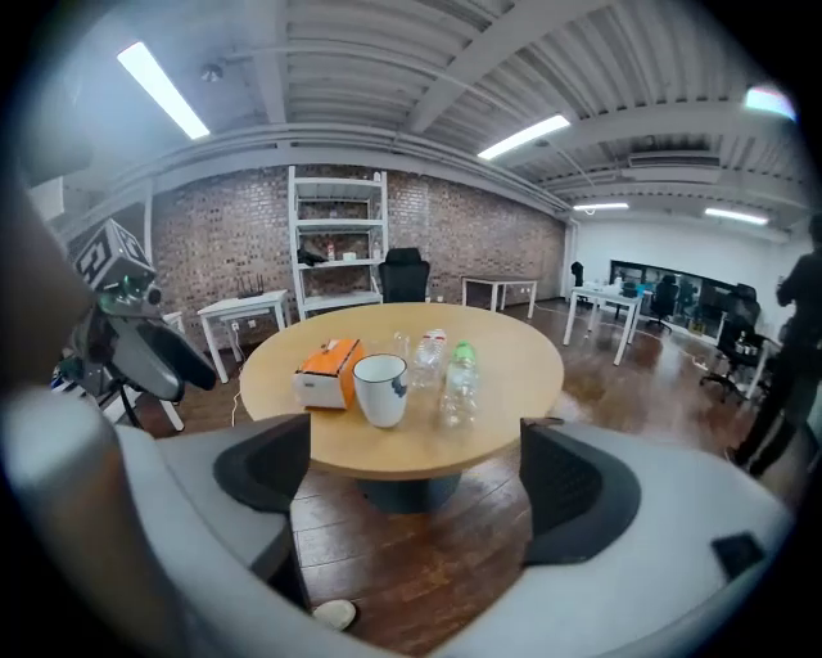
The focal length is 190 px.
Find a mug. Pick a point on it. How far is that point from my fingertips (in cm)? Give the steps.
Where the fingertips would meet: pixel (401, 413), depth ≈ 10.7 cm
Mug: pixel (382, 388), depth ≈ 23.9 cm
Ahead = object depth − fingertip depth = 23.9 − 10.7 = 13.2 cm
Right of the fingertips ≈ -3.3 cm
Down from the fingertips ≈ 3.3 cm
Total distance = √(ahead² + right² + down²) = √(13.2² + (-3.3)² + 3.3²) = 14.0 cm
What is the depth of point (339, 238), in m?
2.35
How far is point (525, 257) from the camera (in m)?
4.01
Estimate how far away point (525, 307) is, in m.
3.99
